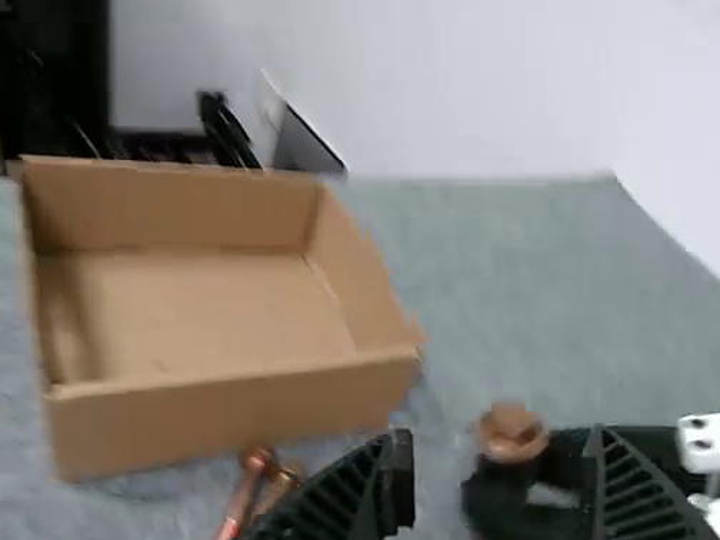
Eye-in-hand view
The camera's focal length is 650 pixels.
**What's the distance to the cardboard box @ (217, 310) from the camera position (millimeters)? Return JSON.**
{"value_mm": 453}

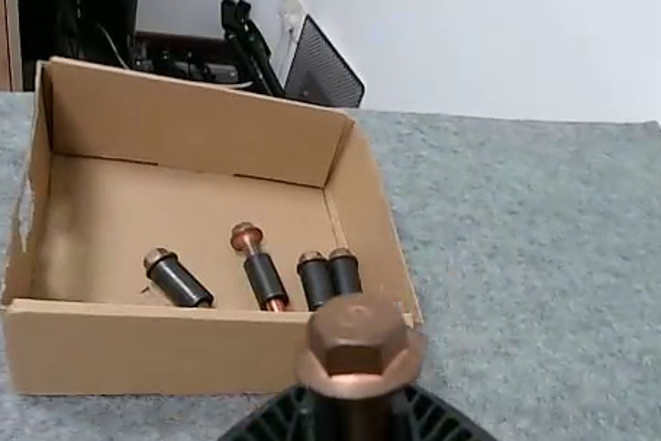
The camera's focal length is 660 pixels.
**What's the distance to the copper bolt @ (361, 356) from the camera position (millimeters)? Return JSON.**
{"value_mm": 112}

